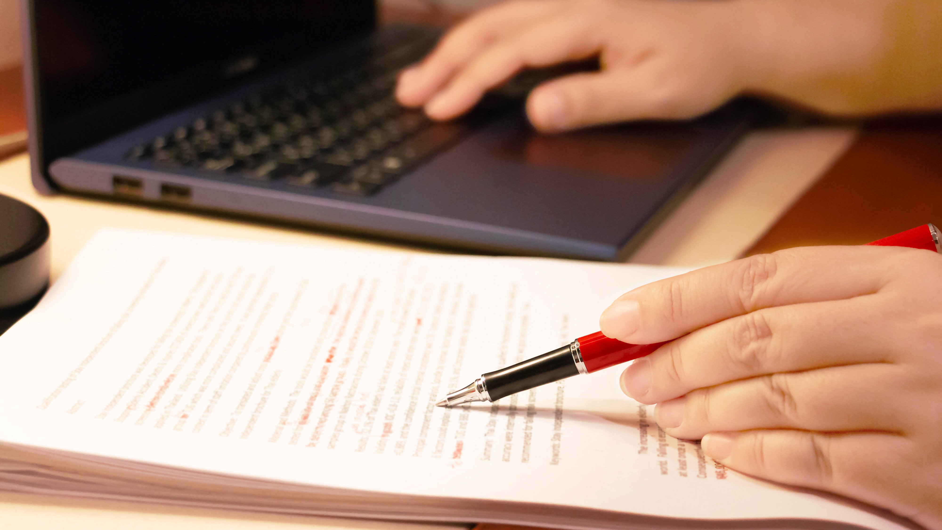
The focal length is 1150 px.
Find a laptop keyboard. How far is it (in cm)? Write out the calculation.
Pixel: (315, 131)
Edge pixels: (128, 156), (467, 125)
Span in the image = sqrt((467 - 128)**2 + (156 - 125)**2) = 340 px
Actual span ~ 17.7 cm
Distance = focal length * actual span / span in the image = 1150 * 17.7 / 340 = 59.9 cm
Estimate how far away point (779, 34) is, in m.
0.658
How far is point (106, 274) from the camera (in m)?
0.475
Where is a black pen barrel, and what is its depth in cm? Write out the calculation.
Pixel: (531, 373)
Edge pixels: (487, 388), (575, 360)
Span in the image = sqrt((575 - 487)**2 + (388 - 360)**2) = 92 px
Actual span ~ 3.2 cm
Distance = focal length * actual span / span in the image = 1150 * 3.2 / 92 = 40.0 cm
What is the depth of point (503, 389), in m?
0.399
